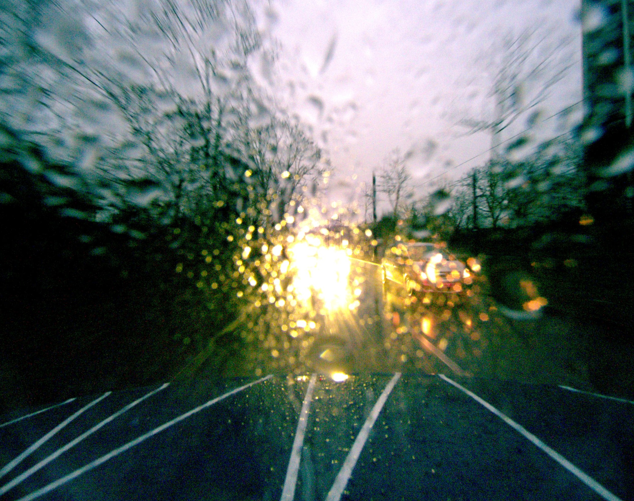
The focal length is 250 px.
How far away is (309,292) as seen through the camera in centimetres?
1621

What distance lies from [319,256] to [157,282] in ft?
36.5

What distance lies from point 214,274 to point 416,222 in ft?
198

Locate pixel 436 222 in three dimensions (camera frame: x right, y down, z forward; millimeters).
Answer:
(24306, -5607, 50535)

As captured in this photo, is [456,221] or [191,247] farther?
[456,221]

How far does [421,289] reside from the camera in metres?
7.50

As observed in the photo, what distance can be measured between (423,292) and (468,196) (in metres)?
35.8

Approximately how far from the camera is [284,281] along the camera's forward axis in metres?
12.4

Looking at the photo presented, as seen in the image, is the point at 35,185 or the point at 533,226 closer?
the point at 35,185

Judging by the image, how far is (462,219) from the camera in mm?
53374

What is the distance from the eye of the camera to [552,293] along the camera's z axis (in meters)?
7.27

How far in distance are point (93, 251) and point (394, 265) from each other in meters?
8.48

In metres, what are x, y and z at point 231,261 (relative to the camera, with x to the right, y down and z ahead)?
(-4.13, 0.55, 11.95)

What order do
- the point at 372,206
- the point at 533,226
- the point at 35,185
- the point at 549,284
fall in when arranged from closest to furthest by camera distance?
1. the point at 35,185
2. the point at 549,284
3. the point at 372,206
4. the point at 533,226

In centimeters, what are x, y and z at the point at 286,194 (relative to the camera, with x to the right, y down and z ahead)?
(-299, -556, 2433)

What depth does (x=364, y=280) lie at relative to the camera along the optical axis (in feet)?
39.0

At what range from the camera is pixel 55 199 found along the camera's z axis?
5.78 metres

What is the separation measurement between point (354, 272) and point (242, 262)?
22.7ft

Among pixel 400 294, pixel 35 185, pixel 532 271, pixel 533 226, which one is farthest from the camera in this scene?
pixel 533 226

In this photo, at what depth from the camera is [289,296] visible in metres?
8.54

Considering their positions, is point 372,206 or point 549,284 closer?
point 549,284

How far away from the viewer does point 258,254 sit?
771 inches

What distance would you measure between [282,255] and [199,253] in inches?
737
